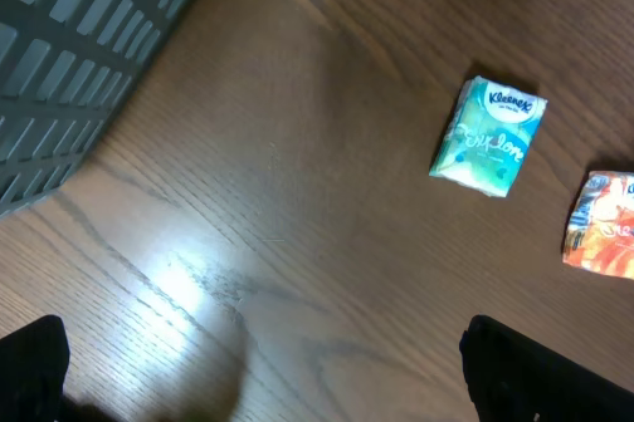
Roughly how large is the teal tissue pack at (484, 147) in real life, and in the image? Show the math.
Real size ≈ 7.3 cm
Edges: (469, 186), (508, 87)
Apparent size = sqrt((508 - 469)^2 + (186 - 87)^2) = 106 px
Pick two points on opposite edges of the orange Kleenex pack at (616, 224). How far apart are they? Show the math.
Real size ≈ 7.3 cm
Edges: (607, 273), (627, 172)
Apparent size = sqrt((627 - 607)^2 + (273 - 172)^2) = 103 px
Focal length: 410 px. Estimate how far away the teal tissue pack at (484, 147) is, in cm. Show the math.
Distance from the camera = focal length * real size / apparent size = 410 * 7.3 / 106 = 28.2 cm
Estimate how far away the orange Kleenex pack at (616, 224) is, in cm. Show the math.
Distance from the camera = focal length * real size / apparent size = 410 * 7.3 / 103 = 29.1 cm
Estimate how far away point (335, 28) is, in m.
0.311
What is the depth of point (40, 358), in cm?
8.5
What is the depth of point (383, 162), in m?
0.319
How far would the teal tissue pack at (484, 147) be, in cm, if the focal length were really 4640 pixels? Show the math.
Distance from the camera = focal length * real size / apparent size = 4640 * 7.3 / 106 = 319.5 cm
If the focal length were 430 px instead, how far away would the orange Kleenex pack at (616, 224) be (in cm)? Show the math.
Distance from the camera = focal length * real size / apparent size = 430 * 7.3 / 103 = 30.5 cm
